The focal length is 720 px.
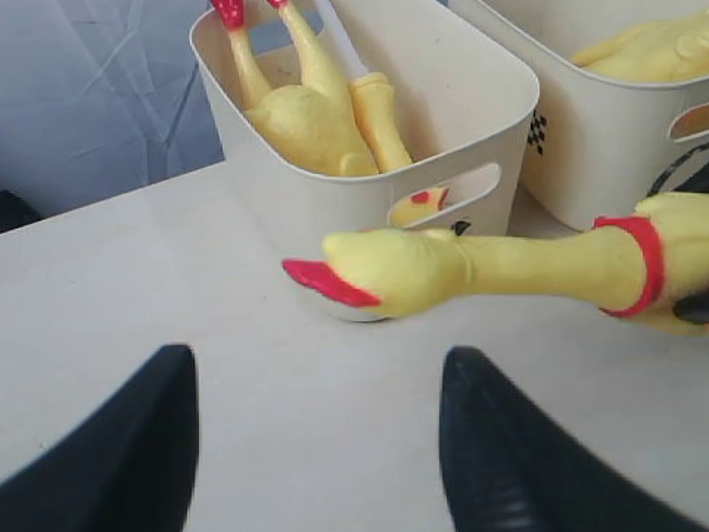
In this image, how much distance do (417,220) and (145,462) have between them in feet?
1.252

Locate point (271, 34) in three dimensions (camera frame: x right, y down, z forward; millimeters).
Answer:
(-73, -205, 626)

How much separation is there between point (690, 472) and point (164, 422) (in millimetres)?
413

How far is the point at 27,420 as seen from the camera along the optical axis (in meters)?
0.480

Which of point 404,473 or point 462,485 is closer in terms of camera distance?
point 462,485

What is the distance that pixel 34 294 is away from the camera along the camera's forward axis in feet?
1.824

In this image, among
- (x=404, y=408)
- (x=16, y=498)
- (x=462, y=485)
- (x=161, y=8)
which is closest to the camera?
(x=16, y=498)

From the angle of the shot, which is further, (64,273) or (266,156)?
(64,273)

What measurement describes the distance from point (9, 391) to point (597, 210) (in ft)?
1.429

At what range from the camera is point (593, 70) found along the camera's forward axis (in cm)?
55.7

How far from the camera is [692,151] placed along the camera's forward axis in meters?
0.509

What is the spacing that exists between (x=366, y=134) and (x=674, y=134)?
212mm

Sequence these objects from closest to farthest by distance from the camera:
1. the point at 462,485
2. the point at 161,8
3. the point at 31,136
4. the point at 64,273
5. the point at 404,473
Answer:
the point at 462,485, the point at 404,473, the point at 64,273, the point at 161,8, the point at 31,136

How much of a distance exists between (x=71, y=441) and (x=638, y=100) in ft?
1.449

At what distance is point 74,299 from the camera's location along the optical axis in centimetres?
55.1

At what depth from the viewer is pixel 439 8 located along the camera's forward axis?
1.757ft

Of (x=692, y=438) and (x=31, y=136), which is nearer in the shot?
(x=692, y=438)

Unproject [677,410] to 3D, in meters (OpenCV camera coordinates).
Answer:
(0.195, 0.086, 0.466)

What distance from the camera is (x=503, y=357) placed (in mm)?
499

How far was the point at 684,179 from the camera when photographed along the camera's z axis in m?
0.534

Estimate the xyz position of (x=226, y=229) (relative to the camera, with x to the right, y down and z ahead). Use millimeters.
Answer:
(-107, -30, 598)

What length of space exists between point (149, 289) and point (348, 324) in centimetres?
15.8

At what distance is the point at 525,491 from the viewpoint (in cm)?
8.2
